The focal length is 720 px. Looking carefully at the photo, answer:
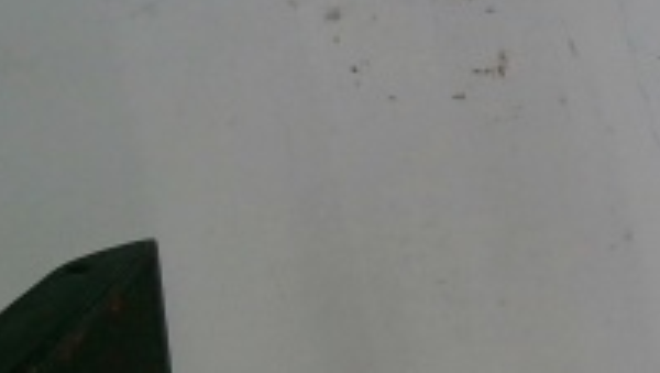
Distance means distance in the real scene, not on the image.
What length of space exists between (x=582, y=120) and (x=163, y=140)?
0.161 metres

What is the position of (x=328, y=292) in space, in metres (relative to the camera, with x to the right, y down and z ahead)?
(0.000, 0.039, 0.263)

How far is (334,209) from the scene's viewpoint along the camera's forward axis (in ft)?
0.881

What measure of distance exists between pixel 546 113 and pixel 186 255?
147mm

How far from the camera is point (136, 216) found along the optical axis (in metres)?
0.266

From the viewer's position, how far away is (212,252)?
0.264 m

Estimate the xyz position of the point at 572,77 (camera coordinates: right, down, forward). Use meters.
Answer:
(0.098, -0.044, 0.282)

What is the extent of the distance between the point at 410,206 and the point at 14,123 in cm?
14.5

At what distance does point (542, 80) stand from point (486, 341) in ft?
0.346

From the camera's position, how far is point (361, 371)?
258 mm

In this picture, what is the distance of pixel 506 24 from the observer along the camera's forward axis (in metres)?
0.285

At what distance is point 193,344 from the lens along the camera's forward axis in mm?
258

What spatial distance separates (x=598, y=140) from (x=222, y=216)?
149mm

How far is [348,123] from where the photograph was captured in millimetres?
275

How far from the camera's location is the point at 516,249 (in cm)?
26.8

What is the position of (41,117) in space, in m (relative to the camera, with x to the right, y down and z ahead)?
(-0.102, -0.024, 0.272)

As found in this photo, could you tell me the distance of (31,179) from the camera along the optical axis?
10.52 inches
